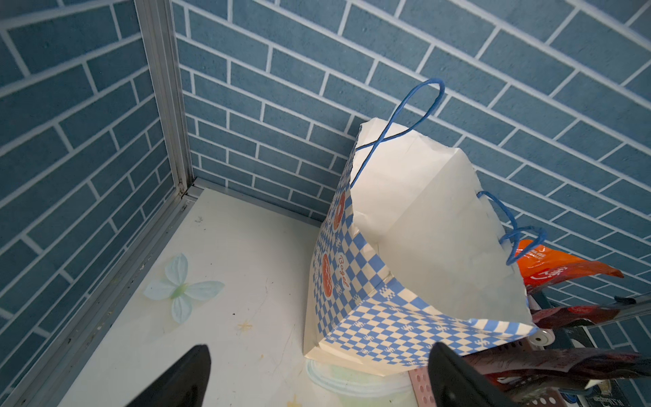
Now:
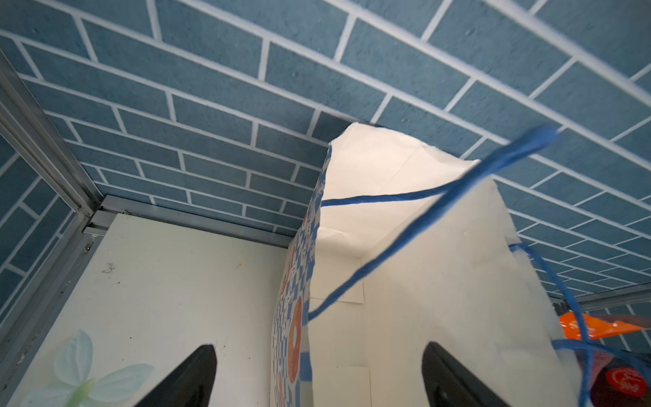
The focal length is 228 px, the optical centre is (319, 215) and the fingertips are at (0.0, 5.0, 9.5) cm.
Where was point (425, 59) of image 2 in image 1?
[419, 83]
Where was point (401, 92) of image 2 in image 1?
[405, 103]
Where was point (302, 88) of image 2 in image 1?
[345, 100]
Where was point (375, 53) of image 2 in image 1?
[389, 80]
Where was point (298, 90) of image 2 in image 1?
[342, 102]
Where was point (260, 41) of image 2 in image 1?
[324, 73]
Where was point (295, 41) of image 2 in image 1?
[344, 73]
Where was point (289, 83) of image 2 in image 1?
[337, 97]
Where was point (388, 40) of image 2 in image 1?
[396, 72]
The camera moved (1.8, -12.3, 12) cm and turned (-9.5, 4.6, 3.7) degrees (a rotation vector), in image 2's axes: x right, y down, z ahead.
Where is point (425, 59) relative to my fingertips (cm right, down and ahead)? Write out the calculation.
Same point in image 1: (419, 83)
Lens distortion: small, but non-square pixels can throw off triangulation
Depth by eye ≈ 20.3 cm
Right of the camera ≈ 9.5 cm
Down from the camera ≈ -13.1 cm
From the fingertips = (right, down, depth) - fingertips = (9.5, -13.1, 20.3) - (0.0, 5.0, 9.5) = (9.5, -18.1, 10.8) cm
Between the fingers? no
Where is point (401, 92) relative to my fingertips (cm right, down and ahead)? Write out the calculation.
Same point in image 1: (405, 103)
Lens distortion: small, but non-square pixels can throw off triangulation
Depth by eye ≈ 22.6 cm
Right of the camera ≈ 8.2 cm
Down from the camera ≈ -11.5 cm
From the fingertips = (right, down, depth) - fingertips = (8.2, -11.5, 22.6) - (0.0, 5.0, 9.5) = (8.2, -16.5, 13.1) cm
Between the fingers? no
